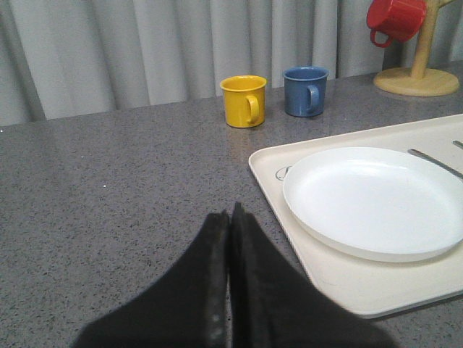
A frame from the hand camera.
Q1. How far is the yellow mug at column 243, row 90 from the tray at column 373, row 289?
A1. 35.4 cm

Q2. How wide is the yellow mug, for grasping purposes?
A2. 6.8 cm

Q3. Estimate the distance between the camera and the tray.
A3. 29.5 cm

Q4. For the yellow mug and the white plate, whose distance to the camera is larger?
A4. The yellow mug

